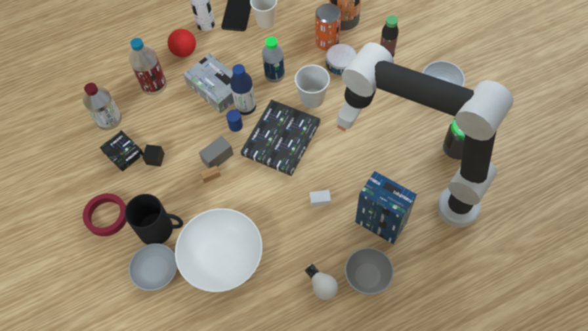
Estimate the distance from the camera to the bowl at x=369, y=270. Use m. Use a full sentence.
Looking through the camera, the bowl at x=369, y=270 is about 1.32m away.

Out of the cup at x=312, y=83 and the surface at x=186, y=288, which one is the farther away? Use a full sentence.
Depth comparison of the cup at x=312, y=83 and the surface at x=186, y=288: the farther is the cup at x=312, y=83.

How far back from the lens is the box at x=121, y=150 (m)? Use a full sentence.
The z-distance from the camera to the box at x=121, y=150 is 1.47m.

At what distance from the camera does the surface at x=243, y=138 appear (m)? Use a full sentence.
The estimated depth of the surface at x=243, y=138 from the camera is 1.50m.

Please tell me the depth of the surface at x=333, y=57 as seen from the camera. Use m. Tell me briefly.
The camera depth at the surface at x=333, y=57 is 1.57m.

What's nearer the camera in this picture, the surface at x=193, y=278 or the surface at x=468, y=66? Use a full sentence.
Between the surface at x=193, y=278 and the surface at x=468, y=66, the lens is nearest to the surface at x=193, y=278.

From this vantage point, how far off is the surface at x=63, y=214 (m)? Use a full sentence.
From where the picture was taken, the surface at x=63, y=214 is about 1.42m away.

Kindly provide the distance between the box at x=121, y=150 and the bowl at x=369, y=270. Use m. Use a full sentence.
Measured point to point, the box at x=121, y=150 and the bowl at x=369, y=270 are 0.67m apart.

